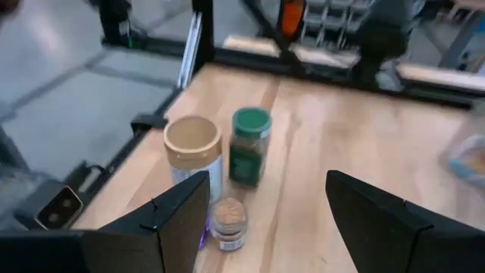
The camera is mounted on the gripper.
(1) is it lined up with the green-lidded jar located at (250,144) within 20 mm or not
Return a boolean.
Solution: false
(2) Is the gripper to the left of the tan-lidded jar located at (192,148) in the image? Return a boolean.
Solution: false
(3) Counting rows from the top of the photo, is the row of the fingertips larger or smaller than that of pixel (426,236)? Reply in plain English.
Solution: The row number is smaller for the fingertips.
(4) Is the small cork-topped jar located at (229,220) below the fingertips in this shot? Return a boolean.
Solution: True.
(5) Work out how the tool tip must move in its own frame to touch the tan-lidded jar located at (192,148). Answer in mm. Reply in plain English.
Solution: In the gripper's own frame, the offset from the fingertips to the tan-lidded jar located at (192,148) is 64 mm left, 44 mm down and 139 mm forward.
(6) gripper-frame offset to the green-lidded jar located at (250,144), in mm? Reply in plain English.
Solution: The gripper should go 3 mm left, 48 mm down and 160 mm forward.
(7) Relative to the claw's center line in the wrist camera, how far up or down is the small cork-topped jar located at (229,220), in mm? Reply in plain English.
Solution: Nudge it 108 mm down.
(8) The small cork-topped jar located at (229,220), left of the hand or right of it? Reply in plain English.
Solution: Left, no doubt.
